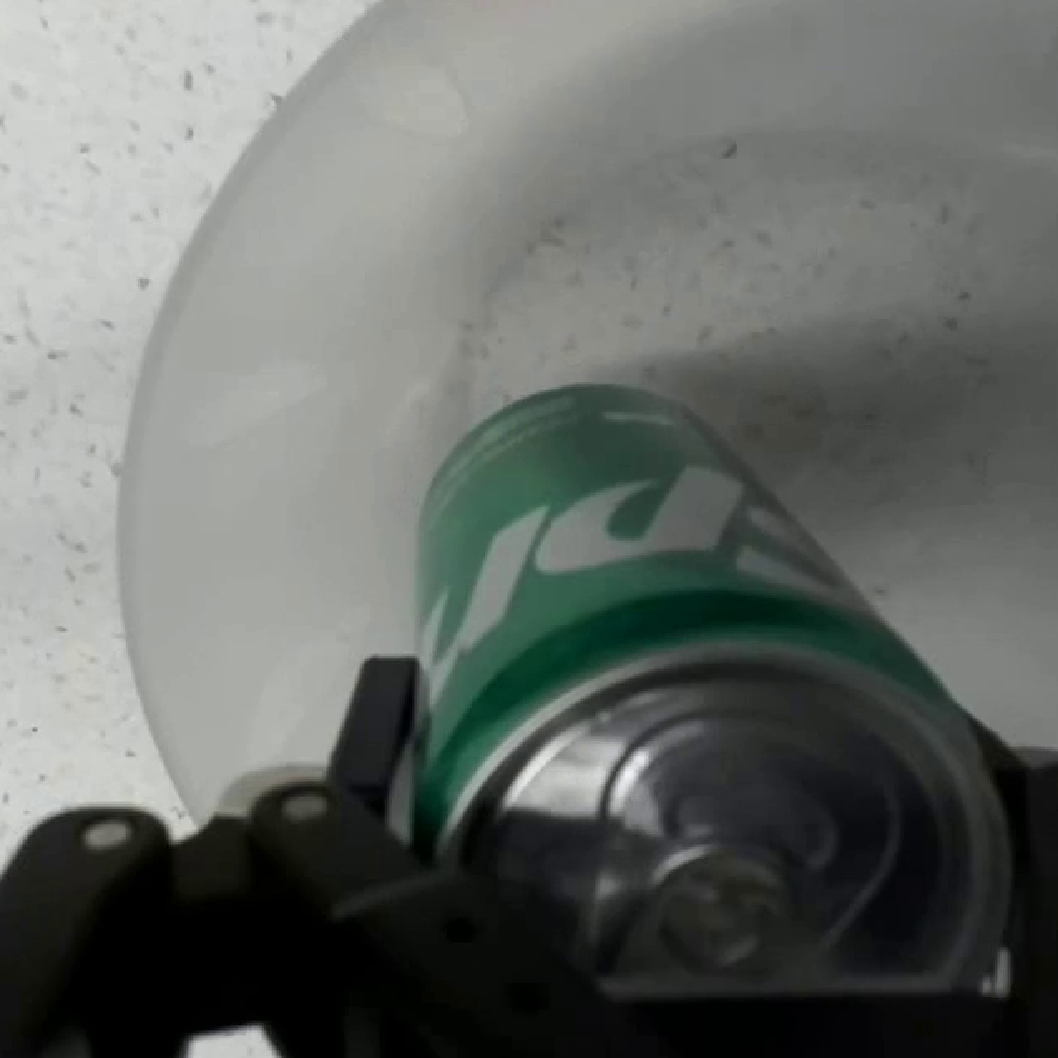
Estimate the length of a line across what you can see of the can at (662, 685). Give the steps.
Real size ≈ 5.4 cm
Edges: (426, 675), (952, 699)
Apparent size = √((952 − 426)² + (699 − 675)²) = 527 px
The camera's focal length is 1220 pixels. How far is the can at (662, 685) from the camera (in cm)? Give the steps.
Distance = focal length × real size ÷ apparent size = 1220 × 5.4 ÷ 527 = 12.5 cm
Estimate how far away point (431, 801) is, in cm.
12.4
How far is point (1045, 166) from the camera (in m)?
0.216
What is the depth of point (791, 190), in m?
0.227
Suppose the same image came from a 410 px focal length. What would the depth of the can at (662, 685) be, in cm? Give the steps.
Distance = focal length × real size ÷ apparent size = 410 × 5.4 ÷ 527 = 4.2 cm
